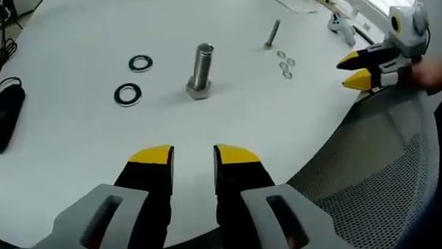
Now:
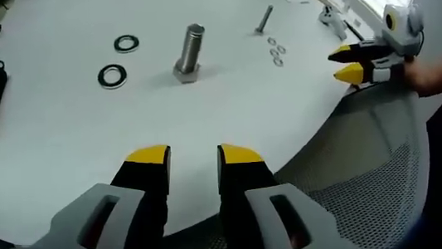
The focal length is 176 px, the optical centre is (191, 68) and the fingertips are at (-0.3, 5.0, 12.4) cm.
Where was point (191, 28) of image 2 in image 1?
[201, 48]
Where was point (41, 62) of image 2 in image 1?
[57, 81]
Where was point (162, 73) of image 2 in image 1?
[175, 91]
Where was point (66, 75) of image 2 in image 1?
[83, 93]
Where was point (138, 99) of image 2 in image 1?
[152, 115]
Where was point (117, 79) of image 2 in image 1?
[133, 97]
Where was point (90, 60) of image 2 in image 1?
[106, 79]
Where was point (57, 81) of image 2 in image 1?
[74, 99]
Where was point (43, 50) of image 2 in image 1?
[59, 69]
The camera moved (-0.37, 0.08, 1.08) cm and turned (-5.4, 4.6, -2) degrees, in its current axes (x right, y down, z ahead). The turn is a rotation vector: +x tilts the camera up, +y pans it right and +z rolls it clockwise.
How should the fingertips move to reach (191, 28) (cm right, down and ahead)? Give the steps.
Same point in image 1: (201, 48)
Lens distortion: small
Without the rotation = (201, 48) rotated by (5.4, -4.6, 2) degrees = (188, 31)
Disparity in x = 188 − 191 = -3 px, too small to triangulate
Estimated depth ≈ 16.9 cm
Right of the camera = (x − centre x) × depth ÷ focal length = (191 − 191) × 16.9 ÷ 176 = 0.0 cm
Down from the camera = (y − centre y) × depth ÷ focal length = (28 − 68) × 16.9 ÷ 176 = -3.8 cm
Offset = (right, down, depth) − fingertips = (0.0, -3.8, 16.9) − (-0.3, 5.0, 12.4) = (0.3, -8.8, 4.5) cm
Would the fingertips close on that exact spot? no
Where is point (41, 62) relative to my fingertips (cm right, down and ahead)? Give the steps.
Same point in image 1: (57, 81)
Lens distortion: too large to triangulate
Estimated depth ≈ 18.2 cm
Right of the camera ≈ -21.4 cm
Down from the camera ≈ -0.8 cm
Offset = (right, down, depth) − fingertips = (-21.4, -0.8, 18.2) − (-0.3, 5.0, 12.4) = (-21.1, -5.8, 5.8) cm
Would the fingertips close on that exact spot? no
